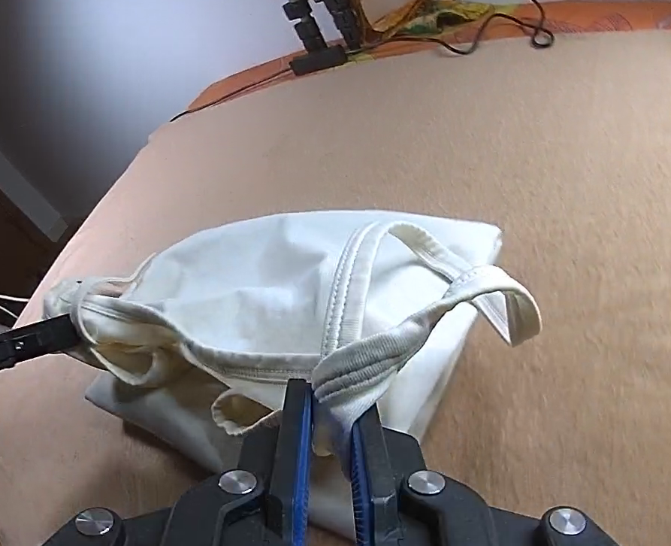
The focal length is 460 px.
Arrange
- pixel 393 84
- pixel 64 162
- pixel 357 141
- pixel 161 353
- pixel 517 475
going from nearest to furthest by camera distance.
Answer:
pixel 517 475 → pixel 161 353 → pixel 357 141 → pixel 393 84 → pixel 64 162

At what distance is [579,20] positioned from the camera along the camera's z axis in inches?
12.62

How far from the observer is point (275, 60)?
0.568 metres

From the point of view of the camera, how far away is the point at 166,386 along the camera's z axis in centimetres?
21.2

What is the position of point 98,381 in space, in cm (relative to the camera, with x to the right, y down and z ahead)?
(-14.5, 6.7, 25.3)

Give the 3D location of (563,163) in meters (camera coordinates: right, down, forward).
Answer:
(0.125, -0.059, 0.226)

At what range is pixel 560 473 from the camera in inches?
5.34

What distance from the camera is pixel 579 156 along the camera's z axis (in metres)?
0.223

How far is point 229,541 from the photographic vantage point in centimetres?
6.3

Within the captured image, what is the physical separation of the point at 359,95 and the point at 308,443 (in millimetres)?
344

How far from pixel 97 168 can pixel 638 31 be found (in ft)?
3.796

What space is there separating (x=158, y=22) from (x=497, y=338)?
661 millimetres

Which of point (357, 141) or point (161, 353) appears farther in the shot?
point (357, 141)

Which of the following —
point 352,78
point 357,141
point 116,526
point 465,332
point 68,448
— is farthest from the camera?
point 352,78

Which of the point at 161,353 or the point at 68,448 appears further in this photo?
the point at 68,448

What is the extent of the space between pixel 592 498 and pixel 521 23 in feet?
1.235

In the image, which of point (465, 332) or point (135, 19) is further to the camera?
point (135, 19)

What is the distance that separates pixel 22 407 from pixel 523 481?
1.212 ft

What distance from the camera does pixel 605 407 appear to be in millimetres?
142

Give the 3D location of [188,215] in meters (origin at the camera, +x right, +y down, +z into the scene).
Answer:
(-0.123, -0.048, 0.374)

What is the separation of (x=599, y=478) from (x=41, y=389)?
377mm

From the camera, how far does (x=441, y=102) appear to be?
0.313 metres

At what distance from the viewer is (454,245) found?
20.1 cm
